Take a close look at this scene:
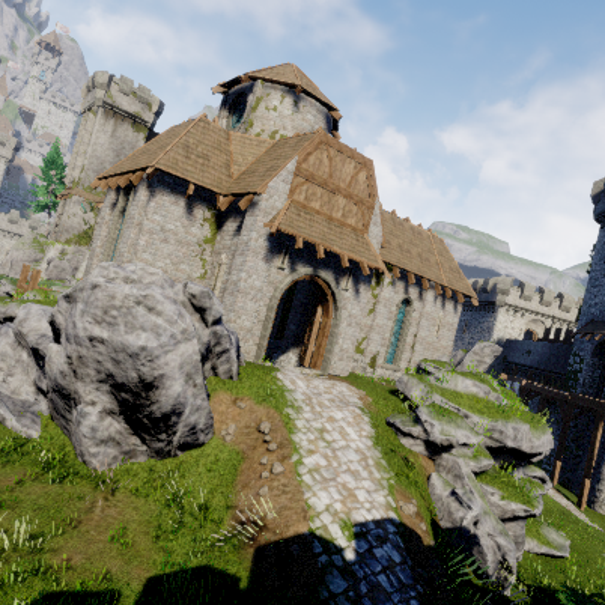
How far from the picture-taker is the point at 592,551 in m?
19.3

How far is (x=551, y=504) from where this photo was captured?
23320 millimetres

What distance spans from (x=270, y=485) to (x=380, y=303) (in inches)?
609

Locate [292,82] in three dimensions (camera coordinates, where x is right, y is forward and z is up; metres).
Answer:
(-0.45, 21.13, 9.84)

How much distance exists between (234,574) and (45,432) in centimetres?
766

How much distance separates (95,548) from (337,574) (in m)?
5.16

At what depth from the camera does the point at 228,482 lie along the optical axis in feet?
40.8

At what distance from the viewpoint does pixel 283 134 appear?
21.3 meters

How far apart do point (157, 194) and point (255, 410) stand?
886 cm

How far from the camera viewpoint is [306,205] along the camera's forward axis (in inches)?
718

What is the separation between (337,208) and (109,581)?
14.5 m

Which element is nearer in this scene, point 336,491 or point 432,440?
point 336,491

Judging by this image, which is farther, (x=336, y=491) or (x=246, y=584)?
(x=336, y=491)

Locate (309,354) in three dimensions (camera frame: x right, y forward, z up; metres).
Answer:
(0.26, 20.22, -2.13)

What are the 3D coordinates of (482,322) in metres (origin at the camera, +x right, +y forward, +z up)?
(21.83, 59.24, -2.36)

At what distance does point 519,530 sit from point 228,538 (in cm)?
989

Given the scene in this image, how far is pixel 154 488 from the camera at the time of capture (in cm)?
1255

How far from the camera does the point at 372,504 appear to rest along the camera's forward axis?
464 inches

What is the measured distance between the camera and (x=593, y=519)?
26.3 meters

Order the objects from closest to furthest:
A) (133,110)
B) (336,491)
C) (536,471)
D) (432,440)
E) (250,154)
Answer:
(336,491) < (432,440) < (250,154) < (536,471) < (133,110)

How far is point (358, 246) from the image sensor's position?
64.9 ft

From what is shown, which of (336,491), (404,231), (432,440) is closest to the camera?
(336,491)

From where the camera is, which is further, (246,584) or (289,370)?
(289,370)
